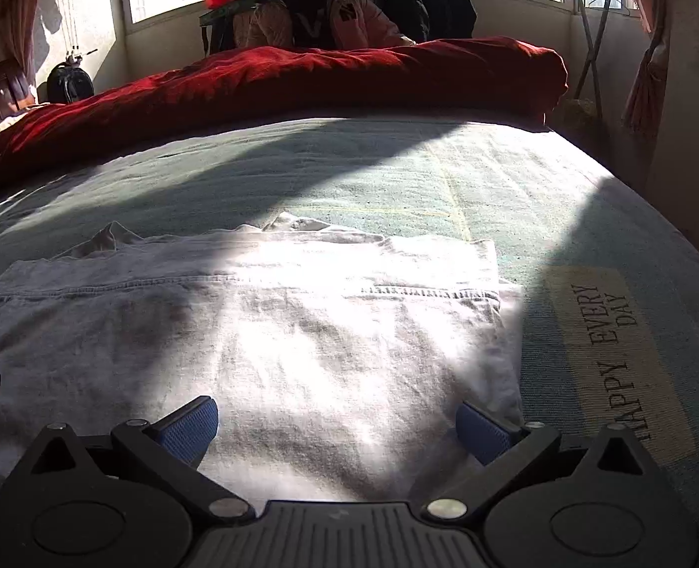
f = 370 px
Between the printed label at (615, 351) and the person at (321, 19), how far is it? Roughly is fine.

135 cm

Between the person at (321, 19) and the printed label at (615, 351), which is further from where the shot was taken?

the person

From the camera, how far is the spot at (354, 284)? Roughly is fine.

20 cm

Depth-wise, which is further back, the spot at (516, 20) or the spot at (86, 403)?

the spot at (516, 20)

